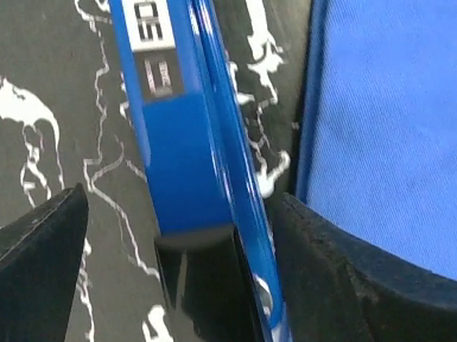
On which side, left or right, of the fingers is the blue cloth @ <435, 157>?
[A] left
[B] right
[B]
Is the blue cloth @ <435, 157> beyond where the jaws end up after a 10 millimeters advance along their pointing direction?
[A] No
[B] Yes
[B]
